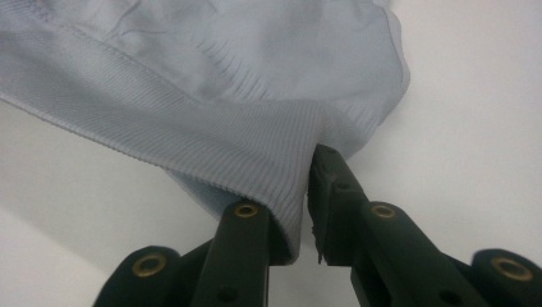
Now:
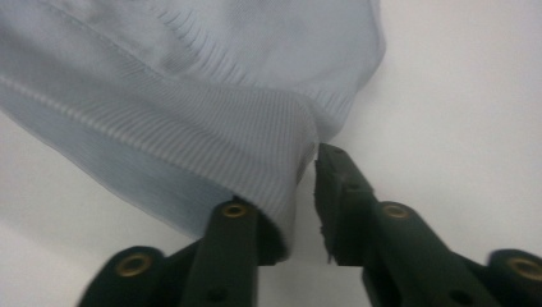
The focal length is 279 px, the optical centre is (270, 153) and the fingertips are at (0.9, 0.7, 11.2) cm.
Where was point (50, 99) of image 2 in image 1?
[97, 135]
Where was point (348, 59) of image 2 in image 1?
[375, 88]
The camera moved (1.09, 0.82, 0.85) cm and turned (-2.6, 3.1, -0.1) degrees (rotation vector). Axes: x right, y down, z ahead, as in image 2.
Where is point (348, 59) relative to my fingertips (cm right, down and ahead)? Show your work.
Same point in image 1: (375, 88)
Lens distortion: small
Without the rotation = (375, 88) rotated by (2.6, -3.1, 0.1) degrees = (359, 76)
Disparity in y = 76 - 59 = 17 px
Pixels from centre = 76 - 153 = -77 px
Depth = (focal length × move down - pixels from centre × move ahead) / disparity = (279 × 0.82 - (-77) × 0.85) / 17 = (228.78 - (-65.45)) / 17 = 294.23 / 17 = 17.3 cm
Right of the camera = (x - centre x) × depth / focal length = (348 - 270) × 17.3 / 279 = 4.8 cm
Down from the camera = (y - centre y) × depth / focal length = (59 - 153) × 17.3 / 279 = -5.8 cm
From the fingertips = (right, down, depth) - fingertips = (4.8, -5.8, 17.3) - (0.9, 0.7, 11.2) = (3.9, -6.5, 6.1) cm
Between the fingers? no
